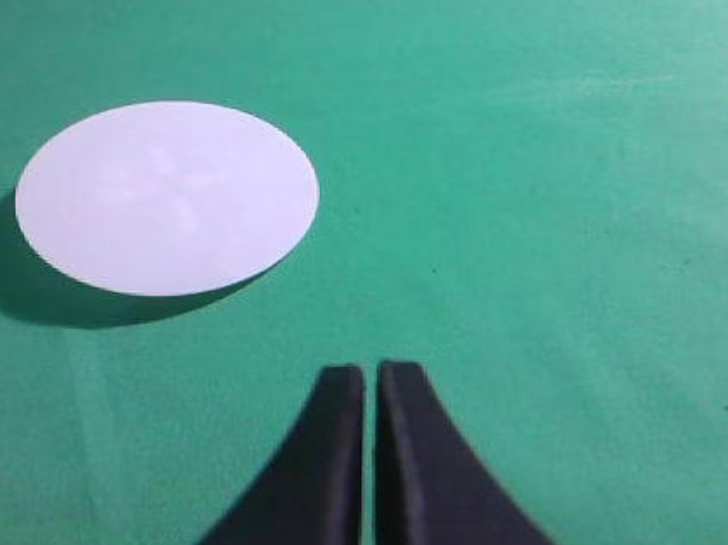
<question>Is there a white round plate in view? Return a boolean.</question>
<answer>true</answer>
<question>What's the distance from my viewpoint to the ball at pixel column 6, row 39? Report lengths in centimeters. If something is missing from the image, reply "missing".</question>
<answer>missing</answer>
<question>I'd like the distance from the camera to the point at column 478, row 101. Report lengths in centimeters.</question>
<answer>about 38.9 centimetres</answer>
